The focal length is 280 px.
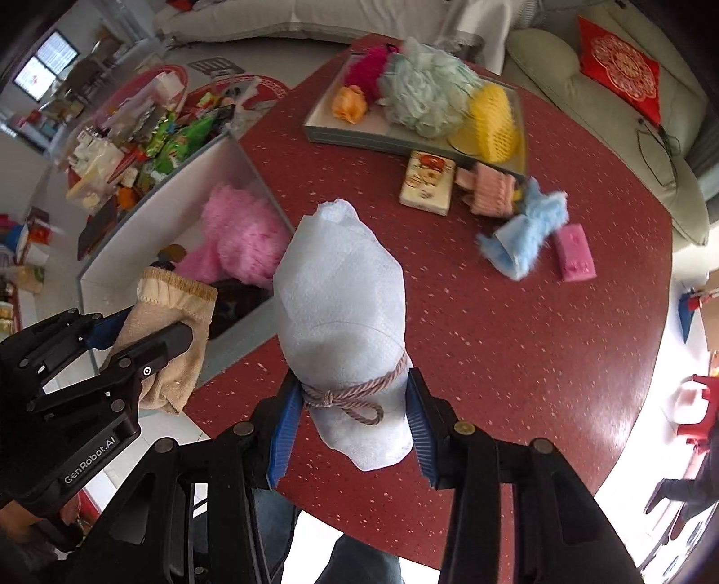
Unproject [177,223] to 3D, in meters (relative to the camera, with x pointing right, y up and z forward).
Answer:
(-0.235, 0.111, 0.306)

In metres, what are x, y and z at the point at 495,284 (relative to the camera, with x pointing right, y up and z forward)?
(0.160, 0.025, 0.280)

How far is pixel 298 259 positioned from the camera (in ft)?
0.28

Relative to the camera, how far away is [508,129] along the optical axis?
0.888 feet

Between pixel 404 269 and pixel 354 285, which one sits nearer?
pixel 354 285

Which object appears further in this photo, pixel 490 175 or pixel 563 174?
pixel 563 174

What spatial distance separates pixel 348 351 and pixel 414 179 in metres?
0.26

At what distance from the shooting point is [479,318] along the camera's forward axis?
0.28 m

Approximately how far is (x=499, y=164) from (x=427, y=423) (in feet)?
1.06

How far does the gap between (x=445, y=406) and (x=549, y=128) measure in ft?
1.63

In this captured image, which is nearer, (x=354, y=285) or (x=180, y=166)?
(x=354, y=285)

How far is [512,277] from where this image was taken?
26.4cm

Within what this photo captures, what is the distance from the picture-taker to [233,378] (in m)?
0.29

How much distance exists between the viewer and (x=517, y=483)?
0.06 m

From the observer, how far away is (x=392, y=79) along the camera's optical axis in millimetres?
232

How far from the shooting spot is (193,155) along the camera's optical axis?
234 millimetres

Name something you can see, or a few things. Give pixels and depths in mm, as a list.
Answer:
- light blue fluffy cloth [530,229]: 242 mm
- printed tissue pack [427,182]: 281 mm
- pink sponge [575,252]: 252 mm
- white pouch [342,306]: 84 mm

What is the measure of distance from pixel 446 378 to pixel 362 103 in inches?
13.86
